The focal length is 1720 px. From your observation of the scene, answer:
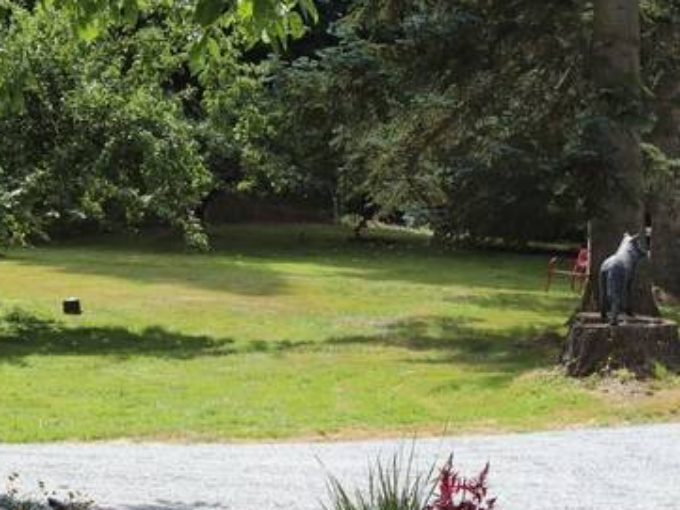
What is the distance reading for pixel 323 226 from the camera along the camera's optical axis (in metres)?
46.7

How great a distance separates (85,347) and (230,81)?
4.31 metres

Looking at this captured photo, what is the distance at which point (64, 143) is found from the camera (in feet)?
70.7

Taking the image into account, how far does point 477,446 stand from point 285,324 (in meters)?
11.4

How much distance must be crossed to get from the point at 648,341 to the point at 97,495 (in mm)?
8125

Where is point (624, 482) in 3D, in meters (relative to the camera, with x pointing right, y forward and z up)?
(1.88, 11.25, -1.50)

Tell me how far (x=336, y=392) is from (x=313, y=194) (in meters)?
29.2

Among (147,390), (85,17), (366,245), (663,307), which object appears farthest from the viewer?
(366,245)

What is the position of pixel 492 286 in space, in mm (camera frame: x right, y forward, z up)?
(2810, 31709, -592)

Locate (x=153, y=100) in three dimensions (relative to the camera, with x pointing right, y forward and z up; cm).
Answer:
(-234, 2192, 193)

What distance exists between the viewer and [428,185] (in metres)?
22.5

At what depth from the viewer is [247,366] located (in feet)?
63.5

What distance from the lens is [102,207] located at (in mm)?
22207

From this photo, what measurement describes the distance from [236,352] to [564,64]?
5.28 meters

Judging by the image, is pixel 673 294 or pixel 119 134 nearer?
pixel 119 134

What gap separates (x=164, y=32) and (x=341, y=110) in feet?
7.86

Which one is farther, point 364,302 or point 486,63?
point 364,302

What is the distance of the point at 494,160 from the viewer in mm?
18795

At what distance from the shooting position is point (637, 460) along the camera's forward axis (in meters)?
12.4

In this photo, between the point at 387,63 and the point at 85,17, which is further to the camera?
the point at 387,63

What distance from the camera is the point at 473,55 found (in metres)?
20.4

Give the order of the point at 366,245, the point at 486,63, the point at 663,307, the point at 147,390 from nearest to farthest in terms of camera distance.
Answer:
1. the point at 147,390
2. the point at 486,63
3. the point at 663,307
4. the point at 366,245

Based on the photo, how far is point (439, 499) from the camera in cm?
600
